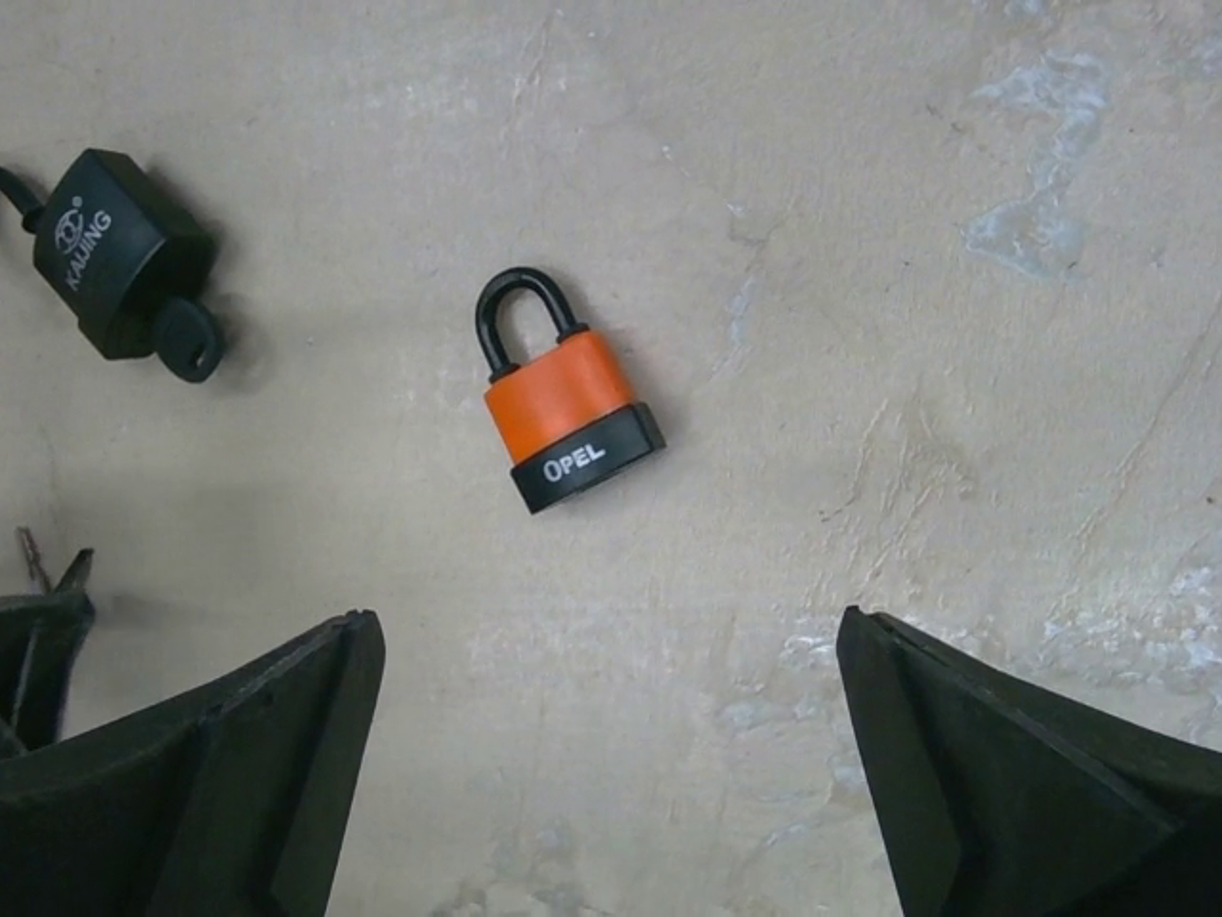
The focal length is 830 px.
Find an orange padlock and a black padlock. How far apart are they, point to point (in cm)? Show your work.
Orange padlock: at (575, 425), depth ≈ 24.5 cm
Black padlock: at (126, 249), depth ≈ 27.0 cm
Offset in the image plane ≈ 16.0 cm
Depth offset = 27.0 - 24.5 = 2.5 cm
Distance = sqrt(offset in the image plane^2 + depth offset^2) = sqrt(16.0^2 + 2.5^2) = 16.2 cm
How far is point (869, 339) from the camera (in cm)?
24.2
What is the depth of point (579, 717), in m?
0.288
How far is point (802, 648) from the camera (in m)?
0.262
